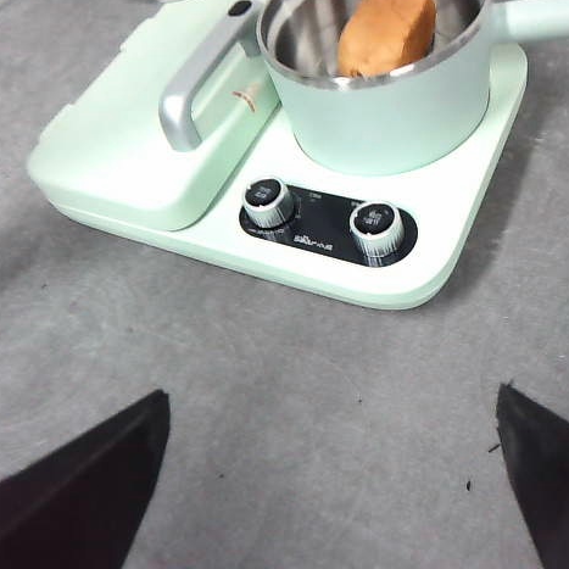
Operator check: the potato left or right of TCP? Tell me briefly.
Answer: My answer: right.
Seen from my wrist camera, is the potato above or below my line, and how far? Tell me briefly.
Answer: 9.2 centimeters up in the tool frame.
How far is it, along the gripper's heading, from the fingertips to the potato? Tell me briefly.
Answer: I'd say 28.5 centimeters.
